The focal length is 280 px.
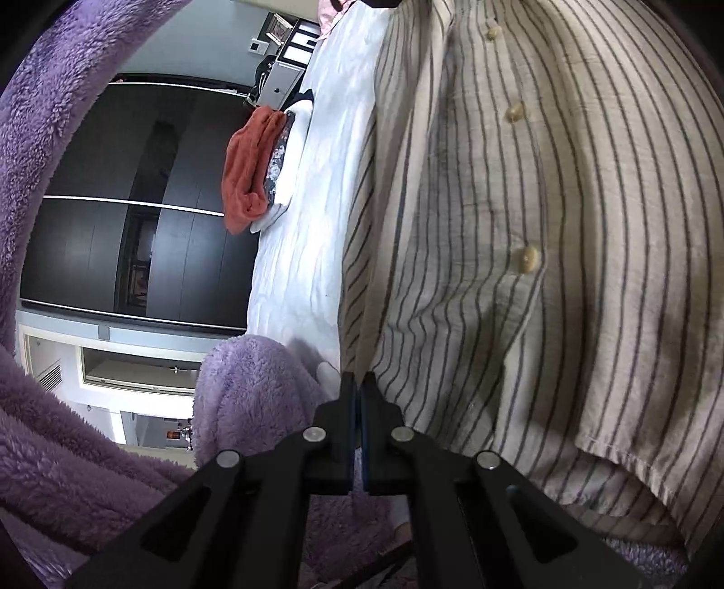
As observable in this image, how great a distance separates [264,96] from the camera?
1.233m

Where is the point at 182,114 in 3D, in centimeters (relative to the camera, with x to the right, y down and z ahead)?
(-116.4, -124.9, 122.0)

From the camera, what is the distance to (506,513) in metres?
0.045

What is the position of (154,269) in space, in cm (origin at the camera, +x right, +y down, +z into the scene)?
(-126.5, -22.5, 135.9)

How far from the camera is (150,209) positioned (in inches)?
50.85

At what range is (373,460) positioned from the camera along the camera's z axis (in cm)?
7.3

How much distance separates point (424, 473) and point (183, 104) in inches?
84.74

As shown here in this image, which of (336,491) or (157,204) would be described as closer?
(336,491)

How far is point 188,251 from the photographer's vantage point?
1.429 meters

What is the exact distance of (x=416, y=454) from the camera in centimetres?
6.9

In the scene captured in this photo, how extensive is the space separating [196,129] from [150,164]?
37.0 centimetres

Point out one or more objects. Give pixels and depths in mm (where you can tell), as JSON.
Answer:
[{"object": "orange towel", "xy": [249, 172], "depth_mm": 524}, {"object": "striped button-up shirt", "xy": [520, 236]}]

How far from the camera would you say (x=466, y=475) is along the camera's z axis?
0.064m

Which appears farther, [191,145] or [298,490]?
[191,145]

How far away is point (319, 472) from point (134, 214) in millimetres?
1945

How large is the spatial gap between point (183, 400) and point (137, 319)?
48.11 inches

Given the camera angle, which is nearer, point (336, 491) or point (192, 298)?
point (336, 491)

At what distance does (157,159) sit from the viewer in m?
1.233
